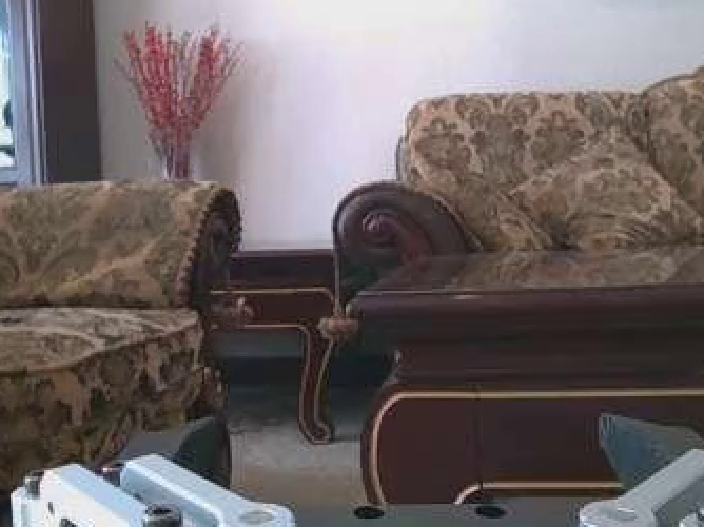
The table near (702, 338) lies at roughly 77.7 cm from the camera.
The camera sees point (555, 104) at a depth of 251.6 cm.
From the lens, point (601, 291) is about 77.1 cm away.
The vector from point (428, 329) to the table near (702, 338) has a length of 25.8 cm.
